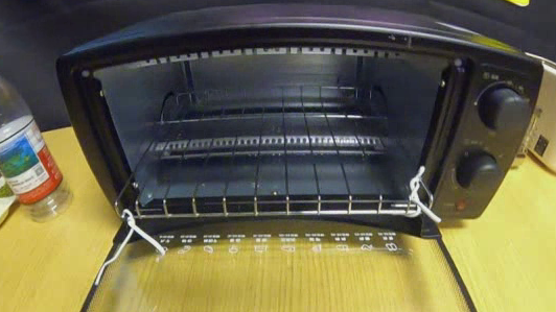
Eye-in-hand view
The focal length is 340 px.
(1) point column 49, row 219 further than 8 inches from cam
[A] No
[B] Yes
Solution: B
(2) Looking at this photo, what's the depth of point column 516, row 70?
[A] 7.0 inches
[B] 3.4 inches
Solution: A
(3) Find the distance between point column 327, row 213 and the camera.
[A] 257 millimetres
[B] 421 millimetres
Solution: A
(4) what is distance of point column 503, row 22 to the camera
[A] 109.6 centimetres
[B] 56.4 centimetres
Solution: B
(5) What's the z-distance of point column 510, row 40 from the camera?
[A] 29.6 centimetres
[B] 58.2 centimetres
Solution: B
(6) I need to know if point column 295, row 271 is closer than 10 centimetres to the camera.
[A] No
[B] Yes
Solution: A
